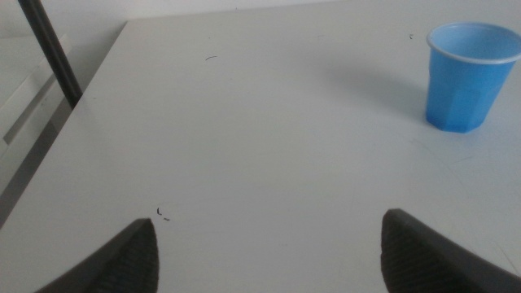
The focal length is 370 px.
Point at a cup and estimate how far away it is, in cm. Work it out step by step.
Position in the image: (475, 47)
Edges: (472, 129), (474, 23)
Size in pixels = sqrt((474 - 472)**2 + (129 - 23)**2) = 106 px
True size ~ 9.2 cm
Depth = focal length * true size / size in pixels = 370 * 9.2 / 106 = 32.1 cm
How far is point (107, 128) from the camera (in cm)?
38.5
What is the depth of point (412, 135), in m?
0.337
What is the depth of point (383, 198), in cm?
28.4
